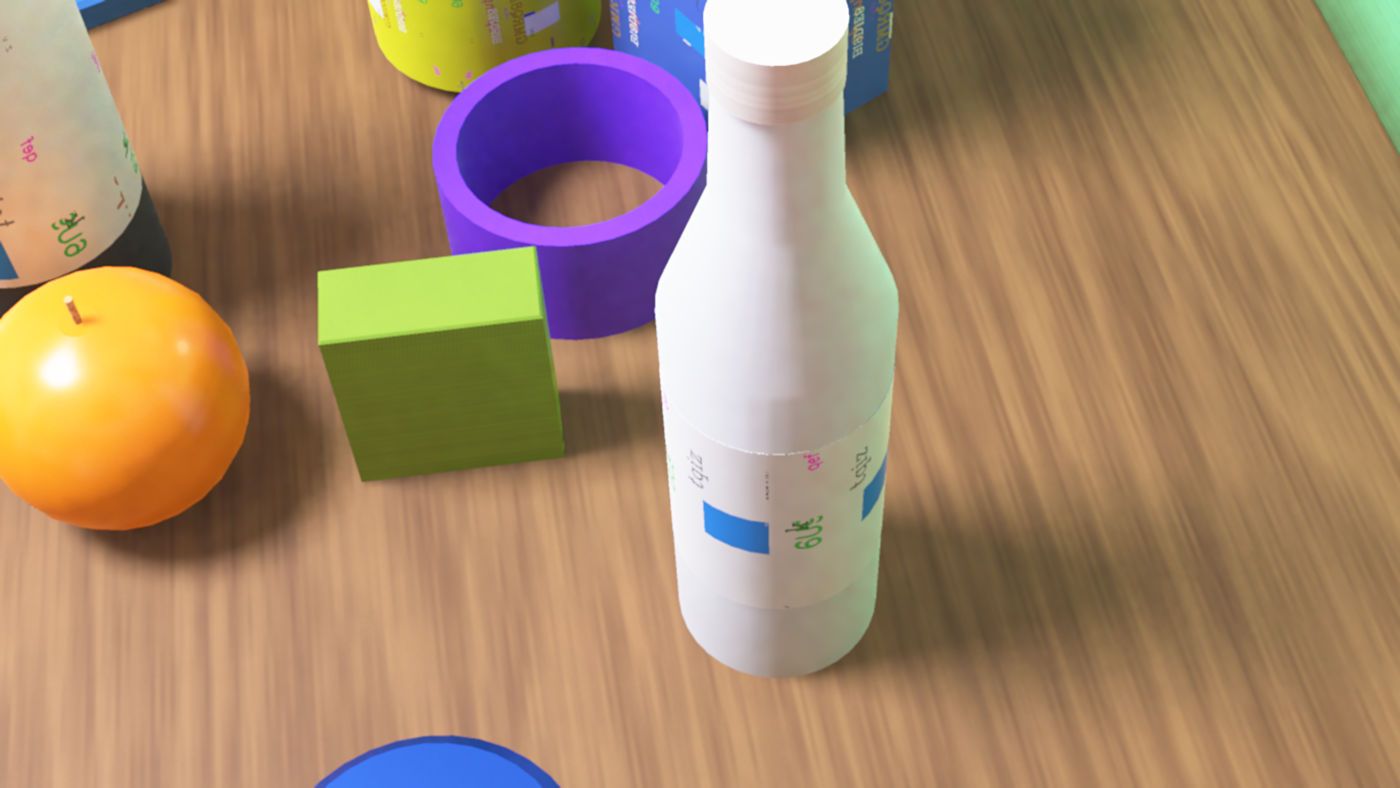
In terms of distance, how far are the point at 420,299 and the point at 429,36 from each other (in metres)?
0.16

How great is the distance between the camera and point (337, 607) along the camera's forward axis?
57.9 cm

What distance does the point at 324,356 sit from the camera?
554 mm

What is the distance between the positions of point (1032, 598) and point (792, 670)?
78 mm

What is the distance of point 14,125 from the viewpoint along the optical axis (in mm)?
561

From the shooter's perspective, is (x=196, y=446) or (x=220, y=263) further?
(x=220, y=263)

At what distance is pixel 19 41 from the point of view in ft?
1.79

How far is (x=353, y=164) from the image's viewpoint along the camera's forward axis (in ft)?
2.27

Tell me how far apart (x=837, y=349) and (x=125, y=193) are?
0.935 feet

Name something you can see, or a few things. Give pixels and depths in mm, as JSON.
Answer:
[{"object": "bottle", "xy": [777, 355], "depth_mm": 443}]

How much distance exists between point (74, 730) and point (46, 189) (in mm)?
165

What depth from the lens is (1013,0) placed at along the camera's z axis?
0.73m

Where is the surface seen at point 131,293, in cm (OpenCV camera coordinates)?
(-16.9, -3.0, 56.3)

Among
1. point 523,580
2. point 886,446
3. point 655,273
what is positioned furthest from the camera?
point 655,273

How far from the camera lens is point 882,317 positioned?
0.45m

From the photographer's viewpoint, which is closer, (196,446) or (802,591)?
(802,591)

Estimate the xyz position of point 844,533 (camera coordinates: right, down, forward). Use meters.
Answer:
(0.039, 0.037, 0.506)

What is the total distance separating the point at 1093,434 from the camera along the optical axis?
1.996ft
